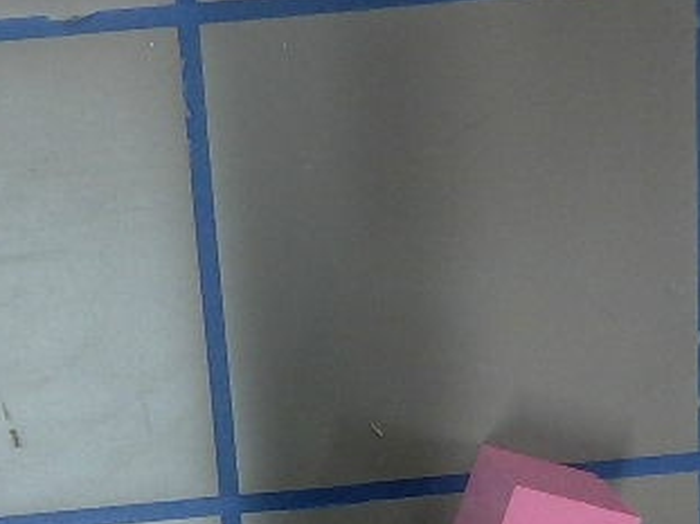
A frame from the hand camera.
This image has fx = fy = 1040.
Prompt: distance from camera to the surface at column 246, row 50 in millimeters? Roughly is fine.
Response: 489 millimetres

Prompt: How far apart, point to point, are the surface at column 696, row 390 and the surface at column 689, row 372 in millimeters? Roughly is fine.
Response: 10 millimetres

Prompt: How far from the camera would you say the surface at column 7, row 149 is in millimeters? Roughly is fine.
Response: 481 millimetres

